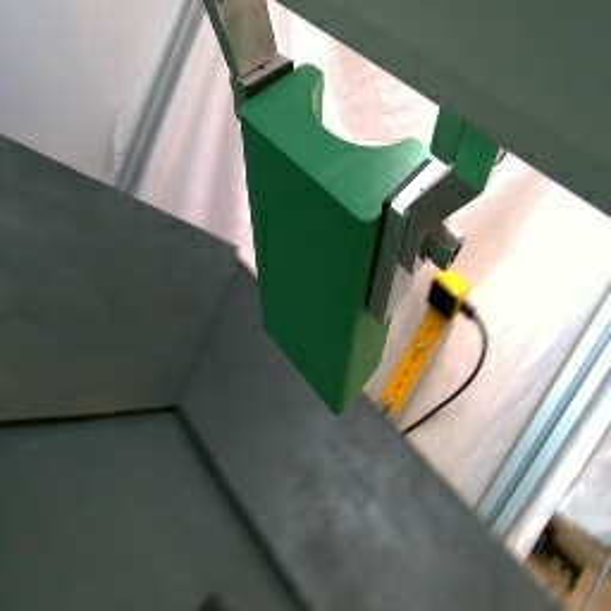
When you look at this photo, can you tell me which of the two, the spot at (132, 397) or the spot at (158, 56), is positioned farther away from the camera that took it? Tell me briefly. The spot at (158, 56), by depth.
Please compute the straight-line distance between the spot at (411, 68) and the spot at (442, 497). [cm] Round it. Answer in a sentence. I get 47 cm.
Estimate the true distance between the spot at (158, 56) and the spot at (182, 103). [cm] Round it. Tell me briefly. Best guess: 10 cm.
how far away is the spot at (411, 68) from the camera in this shot
[cm] Round it. Tell me briefly. 7 cm from the camera.
How much distance separates the camera from the spot at (442, 497) in cm? Round it. Tell me briefly. 46 cm or so.
Between the spot at (399, 590) and the spot at (480, 282), which is further from where the shot was taken? Answer in a sentence. The farther one is the spot at (480, 282).
Find the distance between the spot at (182, 103) and the camera. [cm] Round it. Tell me briefly. Estimated at 90 cm.
Measure how far the spot at (480, 282) and the spot at (399, 590) are from each other. [cm] Round it. Tell me briefly. About 34 cm.
